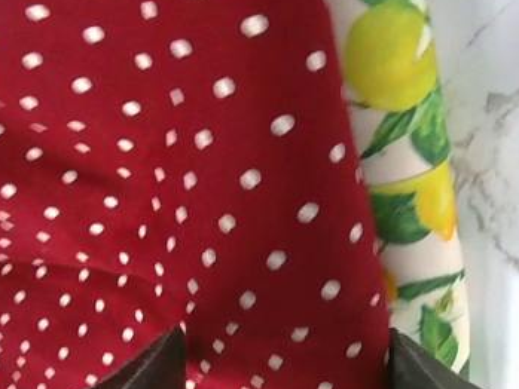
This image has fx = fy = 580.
From the camera's view, the hand is located, with respect to the lemon-print cloth at (376, 3), on the left.
Toward the lemon-print cloth at (376, 3), the polka-dot cloth at (82, 104) needs a camera-frame move of 7 cm right, 1 cm up and 3 cm back.
